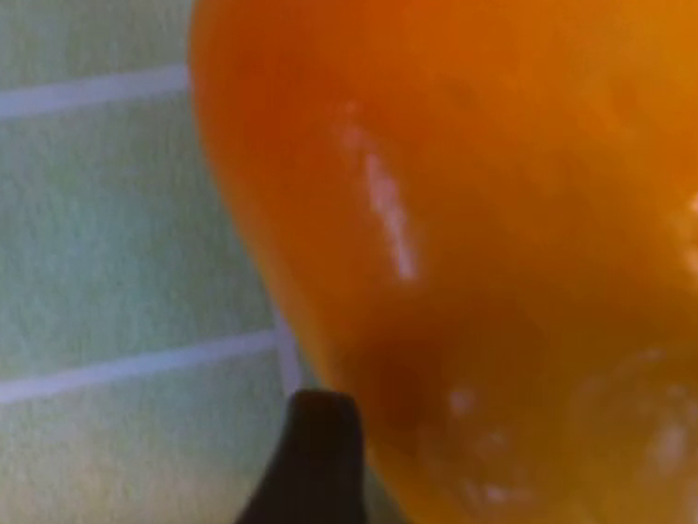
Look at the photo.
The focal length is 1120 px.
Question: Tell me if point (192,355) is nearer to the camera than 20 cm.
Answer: Yes.

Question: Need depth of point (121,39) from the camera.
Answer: Looks like 14.9 cm.

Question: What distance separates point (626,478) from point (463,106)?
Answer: roughly 3.9 cm

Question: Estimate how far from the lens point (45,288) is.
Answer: Approximately 15.2 cm.

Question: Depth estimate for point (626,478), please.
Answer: Somewhere near 11.0 cm.

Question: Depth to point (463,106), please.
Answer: Somewhere near 10.7 cm.

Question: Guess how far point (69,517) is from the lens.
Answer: The depth is 15.7 cm.

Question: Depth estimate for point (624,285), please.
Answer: Close to 10.8 cm.

